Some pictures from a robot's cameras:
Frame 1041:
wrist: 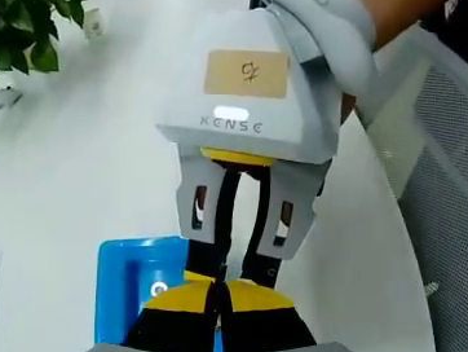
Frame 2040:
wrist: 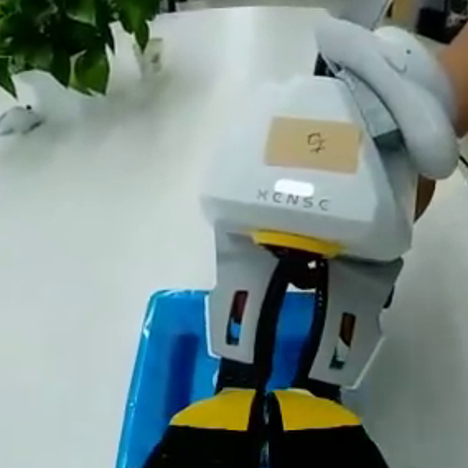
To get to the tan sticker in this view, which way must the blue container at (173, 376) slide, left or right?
Right
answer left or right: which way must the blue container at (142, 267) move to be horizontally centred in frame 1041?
Right
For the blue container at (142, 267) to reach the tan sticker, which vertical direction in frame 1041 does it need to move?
Up
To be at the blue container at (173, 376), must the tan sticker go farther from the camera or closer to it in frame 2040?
Farther
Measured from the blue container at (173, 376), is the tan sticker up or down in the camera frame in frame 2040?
Up
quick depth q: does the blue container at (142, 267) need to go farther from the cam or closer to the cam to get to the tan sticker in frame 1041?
Closer
